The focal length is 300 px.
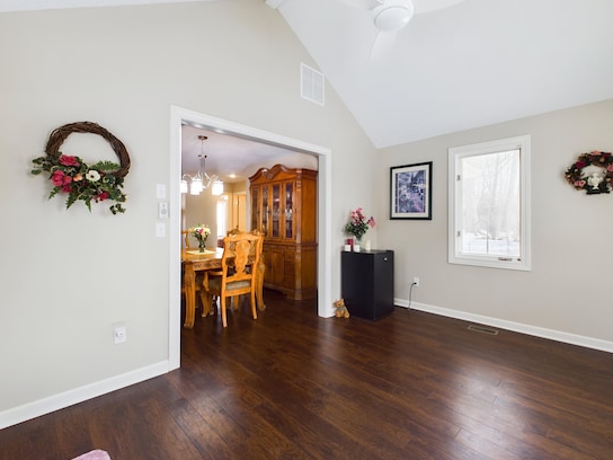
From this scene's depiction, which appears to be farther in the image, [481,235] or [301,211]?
[301,211]

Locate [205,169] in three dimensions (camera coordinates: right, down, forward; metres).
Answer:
(-2.46, -1.49, 7.52)

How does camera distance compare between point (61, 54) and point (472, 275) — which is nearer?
point (61, 54)

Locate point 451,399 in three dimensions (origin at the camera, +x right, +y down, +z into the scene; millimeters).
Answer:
(1042, 1213, 2131)

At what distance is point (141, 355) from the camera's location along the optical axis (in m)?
2.49

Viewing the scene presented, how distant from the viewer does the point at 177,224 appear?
2.66 metres

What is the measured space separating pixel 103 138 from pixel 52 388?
1758 mm

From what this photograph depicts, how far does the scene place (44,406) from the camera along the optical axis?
6.84ft

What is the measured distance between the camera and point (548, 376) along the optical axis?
2422 millimetres

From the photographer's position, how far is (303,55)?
146 inches

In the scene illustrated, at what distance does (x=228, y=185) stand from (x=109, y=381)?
670cm

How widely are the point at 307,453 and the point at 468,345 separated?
85.4 inches

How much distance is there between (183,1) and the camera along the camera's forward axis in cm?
264

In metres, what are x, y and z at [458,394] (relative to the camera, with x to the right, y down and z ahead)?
(1.13, 1.21, 2.20)

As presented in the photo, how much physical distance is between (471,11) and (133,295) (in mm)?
3800

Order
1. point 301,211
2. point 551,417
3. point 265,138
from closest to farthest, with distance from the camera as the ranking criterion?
point 551,417 < point 265,138 < point 301,211

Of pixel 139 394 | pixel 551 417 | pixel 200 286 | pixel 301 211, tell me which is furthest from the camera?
pixel 301 211

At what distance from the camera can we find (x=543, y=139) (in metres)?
3.20

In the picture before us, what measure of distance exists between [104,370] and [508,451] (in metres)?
2.71

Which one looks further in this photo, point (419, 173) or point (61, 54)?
point (419, 173)

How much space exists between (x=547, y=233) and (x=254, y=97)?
3486 millimetres

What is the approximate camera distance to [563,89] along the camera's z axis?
2.91 m

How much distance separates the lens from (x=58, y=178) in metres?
1.97
